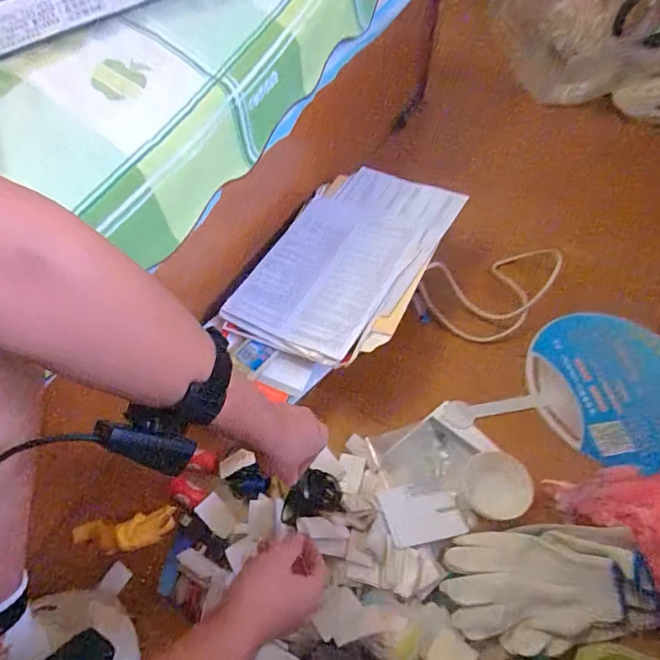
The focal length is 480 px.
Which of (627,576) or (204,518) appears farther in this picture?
(204,518)

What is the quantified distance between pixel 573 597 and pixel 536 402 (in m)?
0.265

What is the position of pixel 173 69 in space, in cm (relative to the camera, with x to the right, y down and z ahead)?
(-17.2, -28.6, 51.4)

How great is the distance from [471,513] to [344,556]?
18.3 cm

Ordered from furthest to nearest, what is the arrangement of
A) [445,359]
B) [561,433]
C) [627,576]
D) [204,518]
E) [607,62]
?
[607,62] > [445,359] > [561,433] > [204,518] > [627,576]

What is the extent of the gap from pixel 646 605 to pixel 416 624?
10.04 inches

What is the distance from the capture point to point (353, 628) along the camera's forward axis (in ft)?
1.820

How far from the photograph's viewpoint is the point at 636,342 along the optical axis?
2.569 ft

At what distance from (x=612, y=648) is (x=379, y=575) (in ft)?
0.885

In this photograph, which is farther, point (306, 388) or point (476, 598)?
point (306, 388)

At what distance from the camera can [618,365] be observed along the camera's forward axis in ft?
2.539

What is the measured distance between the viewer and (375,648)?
0.550 m

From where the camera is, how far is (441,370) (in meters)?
0.778

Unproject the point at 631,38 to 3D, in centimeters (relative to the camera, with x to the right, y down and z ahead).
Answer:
(69.3, -67.1, 113.2)

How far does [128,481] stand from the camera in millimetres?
662

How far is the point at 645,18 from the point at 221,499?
4.377ft

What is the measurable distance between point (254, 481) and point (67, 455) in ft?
0.876

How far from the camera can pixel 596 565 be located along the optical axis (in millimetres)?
568

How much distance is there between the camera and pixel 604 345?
78.9 cm

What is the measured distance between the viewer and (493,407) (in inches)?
29.28

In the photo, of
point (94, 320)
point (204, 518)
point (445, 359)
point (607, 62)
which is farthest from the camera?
point (607, 62)

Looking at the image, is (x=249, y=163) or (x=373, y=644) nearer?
(x=373, y=644)

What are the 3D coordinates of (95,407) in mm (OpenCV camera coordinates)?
(-332, 110, 661)
